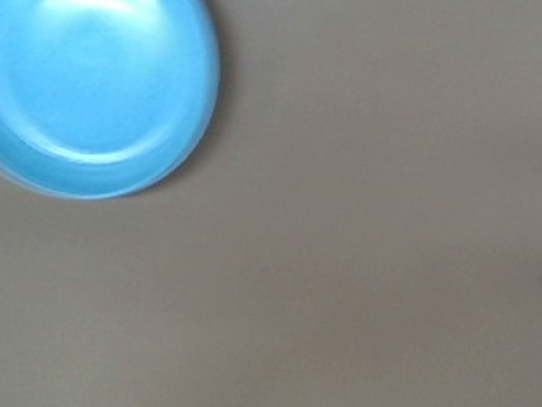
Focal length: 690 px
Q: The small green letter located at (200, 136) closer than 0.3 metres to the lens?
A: not in the image
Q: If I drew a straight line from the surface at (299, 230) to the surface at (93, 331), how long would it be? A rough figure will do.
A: 0.19 metres
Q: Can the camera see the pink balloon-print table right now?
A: no
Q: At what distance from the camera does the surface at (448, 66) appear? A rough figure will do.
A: 0.49 metres
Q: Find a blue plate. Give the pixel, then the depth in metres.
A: (73, 52), 0.53 metres
